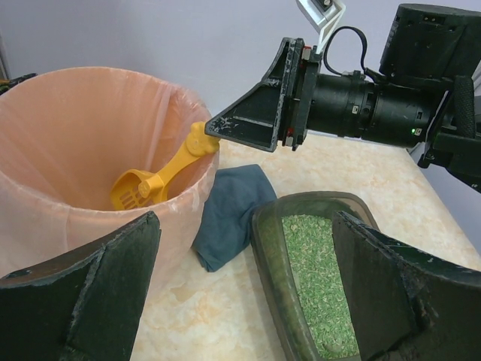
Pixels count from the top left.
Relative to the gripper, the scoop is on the left.
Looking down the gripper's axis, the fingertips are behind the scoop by 16.2 cm.
